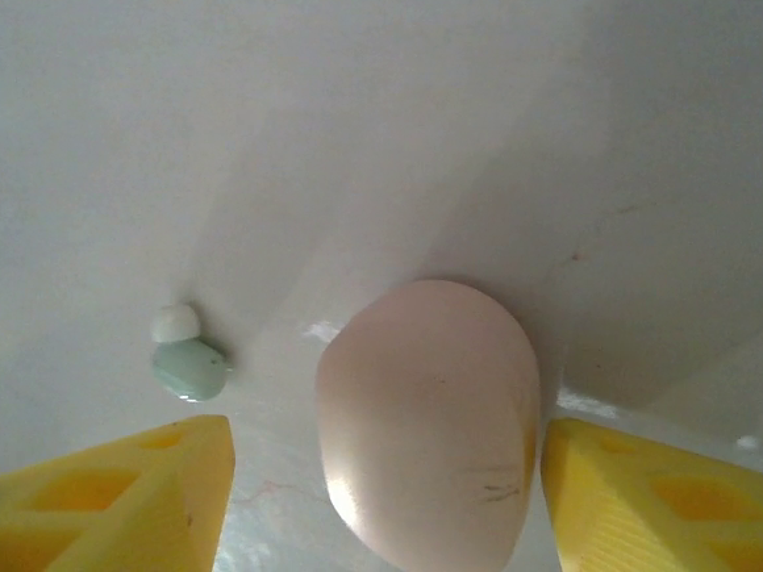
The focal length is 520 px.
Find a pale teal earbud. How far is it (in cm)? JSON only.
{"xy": [191, 368], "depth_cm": 13.6}
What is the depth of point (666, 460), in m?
0.073
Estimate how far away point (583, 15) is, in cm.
7.9
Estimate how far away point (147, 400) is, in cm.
17.1
